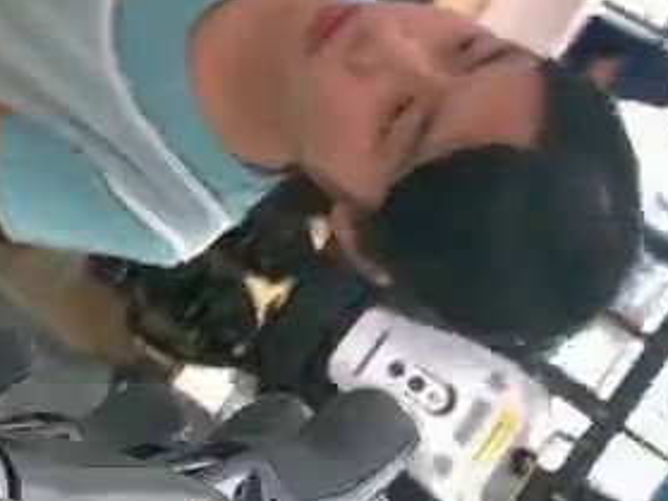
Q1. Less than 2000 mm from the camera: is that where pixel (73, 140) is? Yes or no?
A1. yes

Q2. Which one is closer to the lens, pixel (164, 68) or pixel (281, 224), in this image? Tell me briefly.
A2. Of pixel (164, 68) and pixel (281, 224), the lower depth value goes to pixel (164, 68).

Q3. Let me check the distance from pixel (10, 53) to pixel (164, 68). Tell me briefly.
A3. In the real scene, pixel (10, 53) and pixel (164, 68) are separated by 122 mm, point to point.

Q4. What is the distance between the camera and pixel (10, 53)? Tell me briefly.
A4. Looking through the camera, pixel (10, 53) is about 747 mm away.

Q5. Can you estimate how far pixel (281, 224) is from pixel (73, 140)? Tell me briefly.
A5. Taking depth into account, pixel (73, 140) and pixel (281, 224) are 1070 mm apart.

